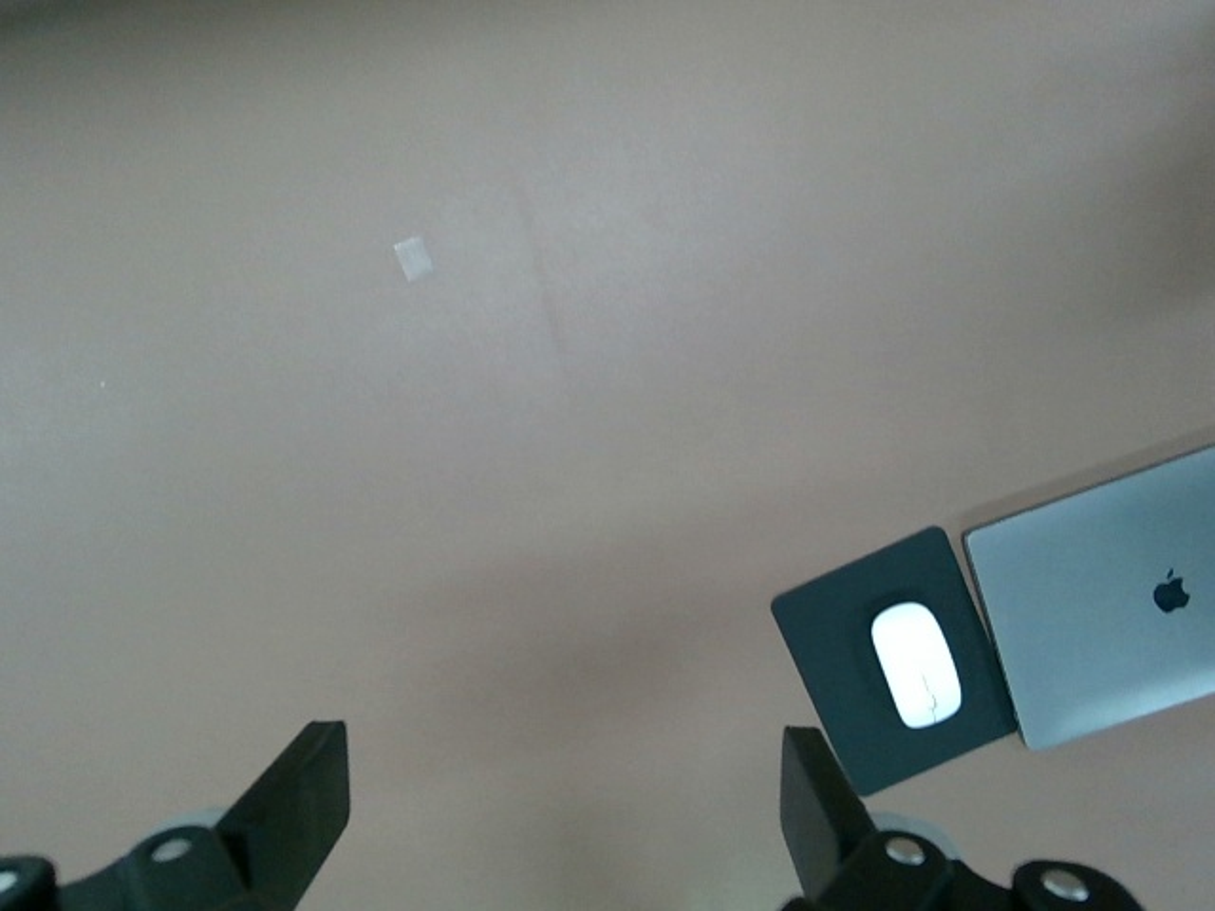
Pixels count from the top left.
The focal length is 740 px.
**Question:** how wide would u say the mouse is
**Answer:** approximately 58 millimetres

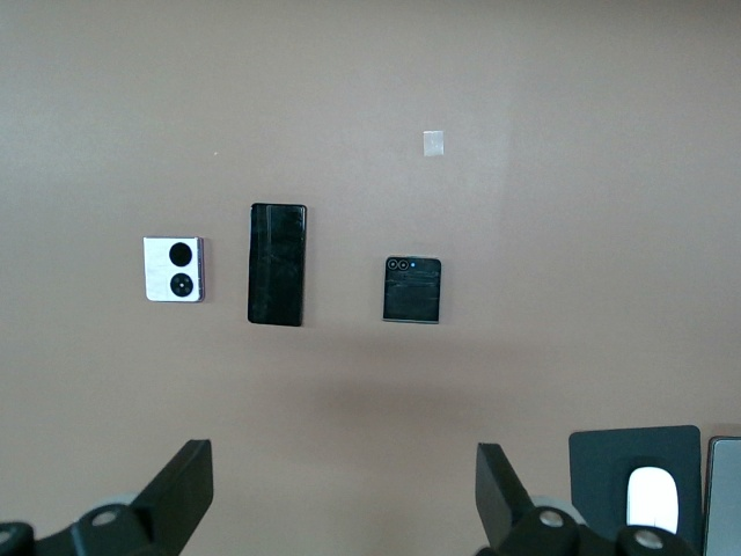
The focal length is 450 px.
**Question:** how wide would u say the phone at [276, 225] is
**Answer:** approximately 72 millimetres

